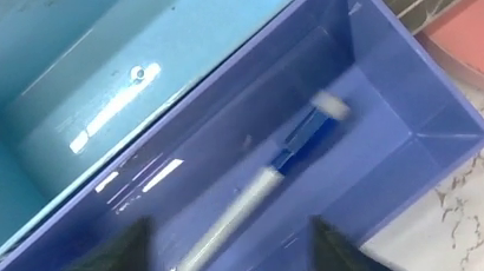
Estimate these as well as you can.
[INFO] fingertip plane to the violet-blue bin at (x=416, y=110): 5.5 centimetres.
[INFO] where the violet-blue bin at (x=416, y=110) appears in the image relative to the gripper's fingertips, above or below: Above.
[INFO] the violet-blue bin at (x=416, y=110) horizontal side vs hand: Right.
